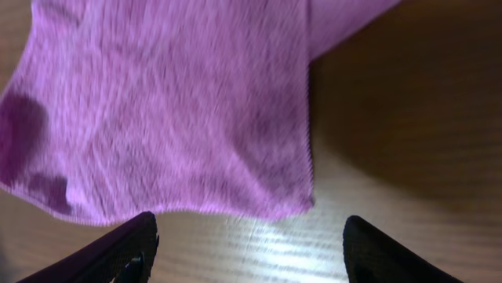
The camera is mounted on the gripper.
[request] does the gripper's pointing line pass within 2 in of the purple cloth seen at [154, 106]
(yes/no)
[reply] no
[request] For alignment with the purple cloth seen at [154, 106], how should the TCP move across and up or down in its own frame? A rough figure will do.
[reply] It's 2 in to the left and 1 in up in the gripper's frame.
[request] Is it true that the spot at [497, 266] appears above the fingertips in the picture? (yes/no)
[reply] No.
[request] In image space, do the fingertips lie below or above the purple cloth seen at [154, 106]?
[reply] In the shot, the fingertips are below the purple cloth seen at [154, 106].
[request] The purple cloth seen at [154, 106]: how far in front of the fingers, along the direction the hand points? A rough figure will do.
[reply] Close to 3 in.
